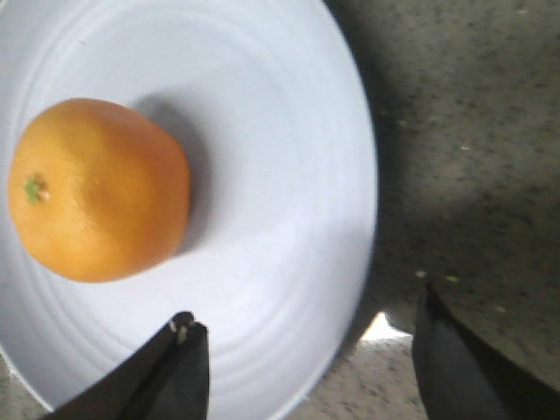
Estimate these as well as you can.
**Question:** How much farther forward along the tool axis is the plate at [251, 82] than the fingertips?
**Answer:** 4.5 inches

**Question:** Tell me if the tool tip is pointed at the orange at [99, 178] with no more than 1.3 inches of miss.
**Answer:** nope

**Question:** Which horizontal and vertical shift centers the end effector on the plate at [251, 82]?
**Answer:** left by 1.0 inches, up by 2.1 inches

**Question:** How far must I push the gripper forward so the fingertips line up with the orange at [99, 178]?
**Answer:** 2.6 inches

